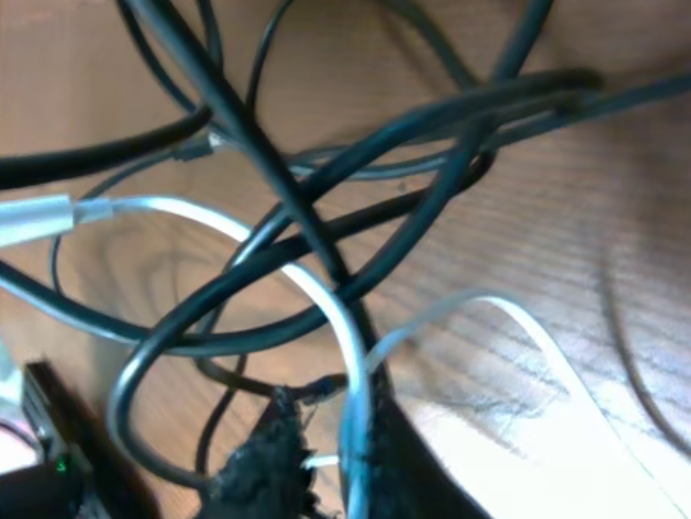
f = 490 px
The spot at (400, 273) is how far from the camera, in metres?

Approximately 0.200 m.

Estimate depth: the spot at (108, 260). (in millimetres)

Somewhere near 411 mm.

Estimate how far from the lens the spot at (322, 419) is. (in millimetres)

Depth: 231 mm.

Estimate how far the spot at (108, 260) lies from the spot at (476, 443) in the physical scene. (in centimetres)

34.9 cm

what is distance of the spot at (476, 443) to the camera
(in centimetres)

17.8 cm, roughly.

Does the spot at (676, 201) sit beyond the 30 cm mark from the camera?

No.

